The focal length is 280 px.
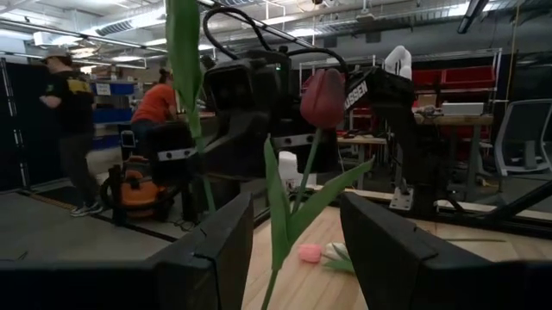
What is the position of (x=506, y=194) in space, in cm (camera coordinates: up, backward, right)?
(-37.9, -284.9, 236.0)

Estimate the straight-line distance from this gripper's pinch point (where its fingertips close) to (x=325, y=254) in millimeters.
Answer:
485

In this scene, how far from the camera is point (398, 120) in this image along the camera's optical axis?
573mm

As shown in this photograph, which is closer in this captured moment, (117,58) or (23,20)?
(23,20)

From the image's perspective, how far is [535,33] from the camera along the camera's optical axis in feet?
13.370

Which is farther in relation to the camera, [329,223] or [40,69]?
[40,69]

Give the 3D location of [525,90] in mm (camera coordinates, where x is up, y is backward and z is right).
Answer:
(955, -3955, 3546)

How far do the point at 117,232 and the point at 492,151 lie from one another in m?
3.583

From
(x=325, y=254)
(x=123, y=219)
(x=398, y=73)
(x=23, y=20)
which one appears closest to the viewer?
(x=325, y=254)

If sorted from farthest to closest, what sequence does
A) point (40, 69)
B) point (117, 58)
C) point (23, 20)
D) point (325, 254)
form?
point (117, 58) → point (23, 20) → point (40, 69) → point (325, 254)

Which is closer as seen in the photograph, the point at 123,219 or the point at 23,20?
the point at 123,219

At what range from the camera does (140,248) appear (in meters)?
2.156

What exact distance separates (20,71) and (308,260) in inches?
183.71

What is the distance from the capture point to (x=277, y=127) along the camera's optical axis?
10.36 inches

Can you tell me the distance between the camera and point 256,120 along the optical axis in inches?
9.44

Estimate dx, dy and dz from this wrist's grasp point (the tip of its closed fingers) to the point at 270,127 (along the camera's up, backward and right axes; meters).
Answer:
(0.047, -0.148, -0.017)

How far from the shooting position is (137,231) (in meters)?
2.441

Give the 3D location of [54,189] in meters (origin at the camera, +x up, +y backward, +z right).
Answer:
(-0.417, -3.652, -2.946)

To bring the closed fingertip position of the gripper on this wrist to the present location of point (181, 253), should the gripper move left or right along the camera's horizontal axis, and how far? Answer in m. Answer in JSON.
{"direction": "left", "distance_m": 0.031}

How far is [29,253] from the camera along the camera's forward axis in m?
2.103

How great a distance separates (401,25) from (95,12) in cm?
520.1

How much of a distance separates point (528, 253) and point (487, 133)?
2611 mm

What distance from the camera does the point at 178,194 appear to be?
9.701 feet

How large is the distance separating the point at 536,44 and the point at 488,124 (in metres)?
3.086

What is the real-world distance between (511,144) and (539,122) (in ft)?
0.925

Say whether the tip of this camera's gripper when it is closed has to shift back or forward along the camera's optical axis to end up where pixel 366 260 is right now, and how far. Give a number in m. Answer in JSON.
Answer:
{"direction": "back", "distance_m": 0.022}

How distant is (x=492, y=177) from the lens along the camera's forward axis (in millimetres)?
2794
